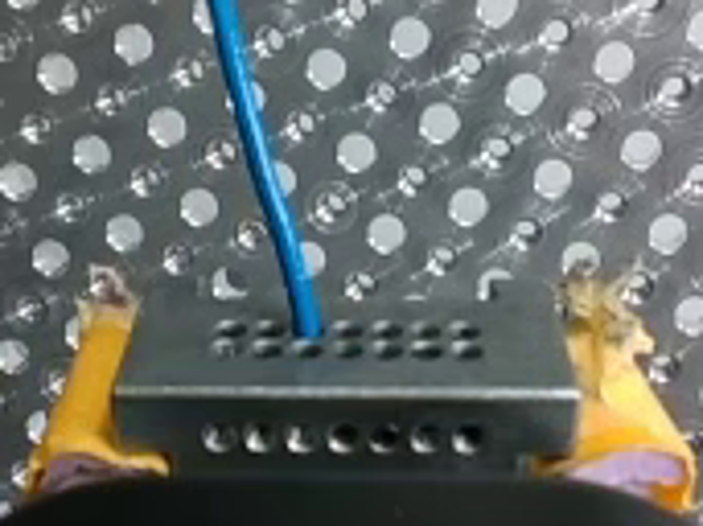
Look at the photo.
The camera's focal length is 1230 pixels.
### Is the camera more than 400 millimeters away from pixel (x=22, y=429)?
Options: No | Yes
No

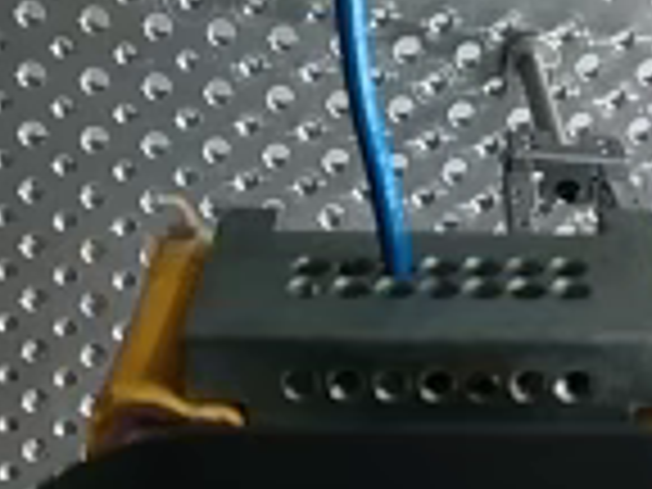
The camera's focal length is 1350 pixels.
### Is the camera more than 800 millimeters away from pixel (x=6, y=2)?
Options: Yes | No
No

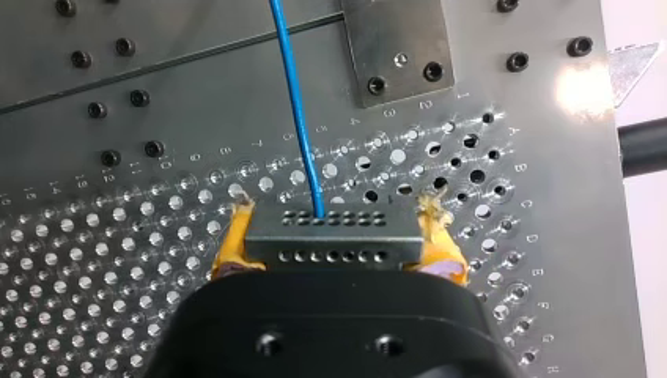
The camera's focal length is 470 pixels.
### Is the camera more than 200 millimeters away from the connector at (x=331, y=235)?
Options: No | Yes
No

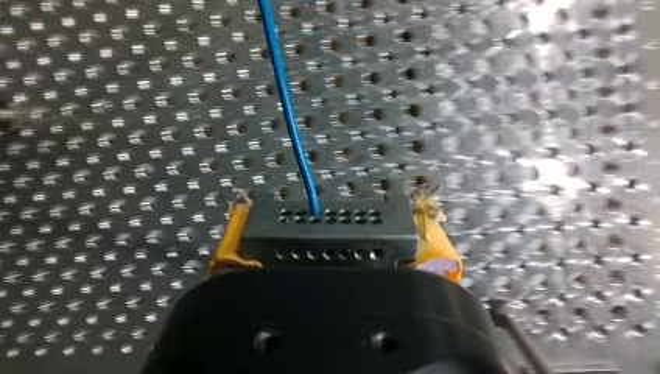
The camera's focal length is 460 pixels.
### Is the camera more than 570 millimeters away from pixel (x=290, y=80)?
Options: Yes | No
No

